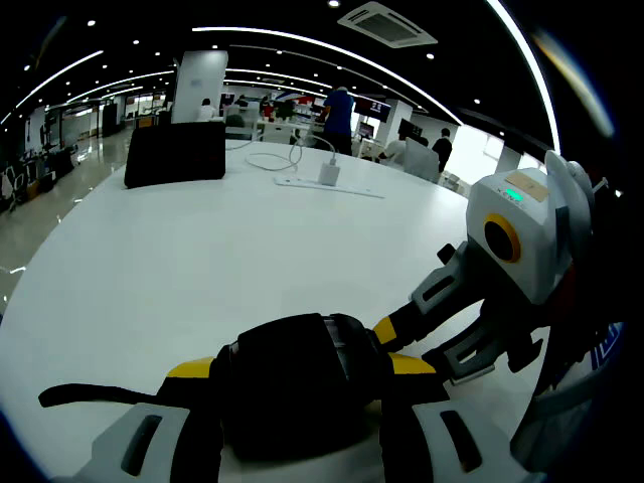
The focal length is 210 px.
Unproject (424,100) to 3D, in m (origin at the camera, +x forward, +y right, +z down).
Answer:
(3.966, 3.043, -4.115)

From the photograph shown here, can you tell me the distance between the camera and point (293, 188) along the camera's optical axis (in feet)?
1.457

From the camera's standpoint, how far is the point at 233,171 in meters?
0.468

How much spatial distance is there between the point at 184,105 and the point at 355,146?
421.6 cm

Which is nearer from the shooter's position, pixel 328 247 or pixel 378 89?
pixel 328 247

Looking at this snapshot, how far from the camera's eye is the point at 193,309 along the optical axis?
16.3 cm

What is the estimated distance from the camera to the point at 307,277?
0.760 feet

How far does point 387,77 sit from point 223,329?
571.2 centimetres

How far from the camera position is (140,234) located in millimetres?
216

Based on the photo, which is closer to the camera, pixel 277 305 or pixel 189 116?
pixel 277 305

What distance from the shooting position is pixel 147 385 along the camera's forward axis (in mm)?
97

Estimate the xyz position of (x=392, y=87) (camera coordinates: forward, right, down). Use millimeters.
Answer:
(3928, 2139, -4311)

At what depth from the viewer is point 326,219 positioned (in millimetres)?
353

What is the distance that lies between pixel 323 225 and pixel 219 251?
0.166 m

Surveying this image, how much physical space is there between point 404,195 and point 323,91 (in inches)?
260.90

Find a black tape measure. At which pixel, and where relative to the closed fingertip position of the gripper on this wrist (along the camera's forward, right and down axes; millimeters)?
(303, 386), offset (-52, -6, -13)

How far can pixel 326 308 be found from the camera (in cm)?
20.1

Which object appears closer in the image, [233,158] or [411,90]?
[233,158]
